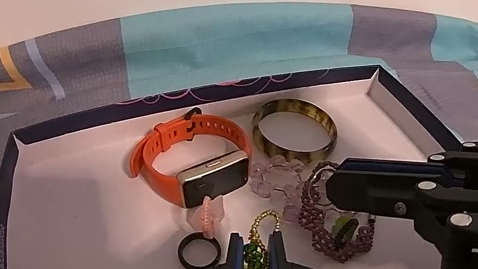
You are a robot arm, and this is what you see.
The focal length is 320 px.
Give your best guess for how wide the orange-strapped watch at (217, 176) is.
=> About 0.066 m.
